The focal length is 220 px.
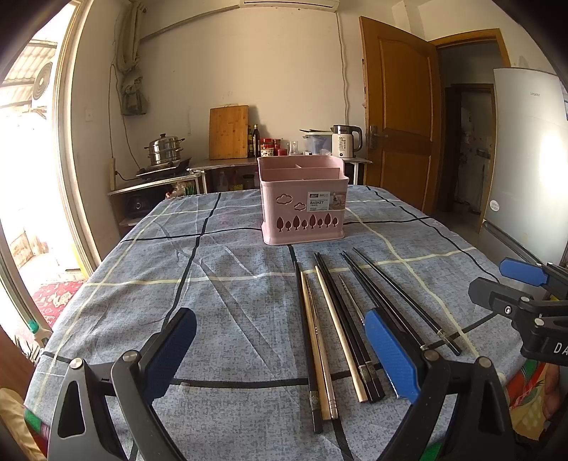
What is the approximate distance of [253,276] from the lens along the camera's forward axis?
29.5cm

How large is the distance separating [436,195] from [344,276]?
6.503 feet

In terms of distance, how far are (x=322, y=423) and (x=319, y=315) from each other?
0.404ft

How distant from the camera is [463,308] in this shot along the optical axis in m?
0.204

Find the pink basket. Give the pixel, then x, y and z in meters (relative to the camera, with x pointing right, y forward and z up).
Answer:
[301,209], at (0.033, 0.357, 0.064)

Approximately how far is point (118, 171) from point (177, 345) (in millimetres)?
1760

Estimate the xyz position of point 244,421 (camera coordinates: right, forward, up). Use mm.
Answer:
(-28, 127, -133)

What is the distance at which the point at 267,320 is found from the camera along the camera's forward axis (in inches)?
8.92

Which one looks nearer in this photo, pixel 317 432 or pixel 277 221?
pixel 317 432

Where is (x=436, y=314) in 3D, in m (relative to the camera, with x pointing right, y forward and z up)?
(0.187, 0.207, -0.080)

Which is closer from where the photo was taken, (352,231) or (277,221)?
(277,221)

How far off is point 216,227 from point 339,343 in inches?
13.37

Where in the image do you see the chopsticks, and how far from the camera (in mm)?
[340,332], 206 mm

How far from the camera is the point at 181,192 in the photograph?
1.327 metres

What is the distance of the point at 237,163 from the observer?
133.2 cm

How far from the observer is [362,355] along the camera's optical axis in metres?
0.180

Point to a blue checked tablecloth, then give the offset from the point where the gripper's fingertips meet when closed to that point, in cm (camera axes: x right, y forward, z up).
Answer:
(219,283), offset (-8.2, 15.0, -1.2)

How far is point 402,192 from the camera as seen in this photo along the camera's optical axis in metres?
1.569

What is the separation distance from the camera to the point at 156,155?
1.243 m

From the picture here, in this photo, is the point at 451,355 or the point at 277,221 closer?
the point at 451,355
